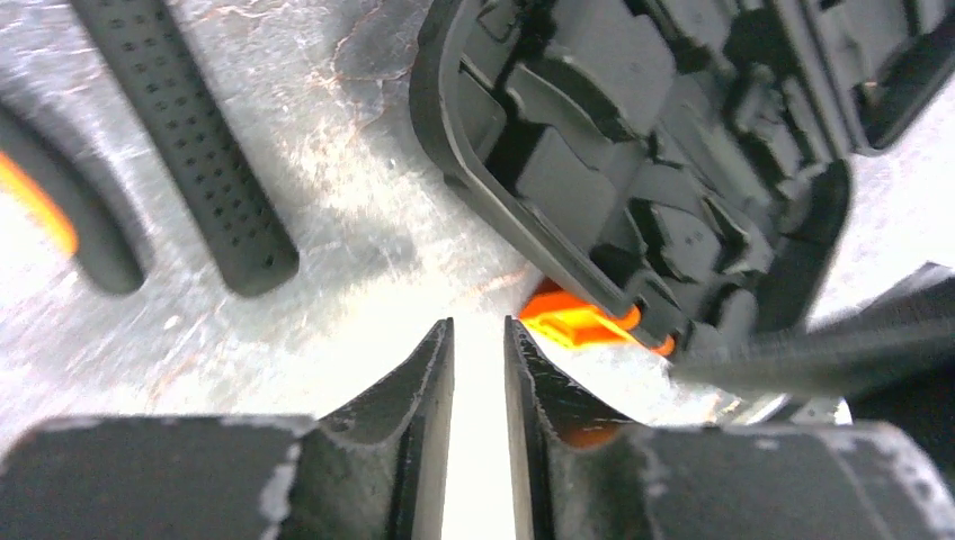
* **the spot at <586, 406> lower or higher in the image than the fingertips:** Lower.
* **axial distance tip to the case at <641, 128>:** 6.1 cm.
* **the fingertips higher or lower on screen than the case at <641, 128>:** Lower.
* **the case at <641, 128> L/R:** Right.
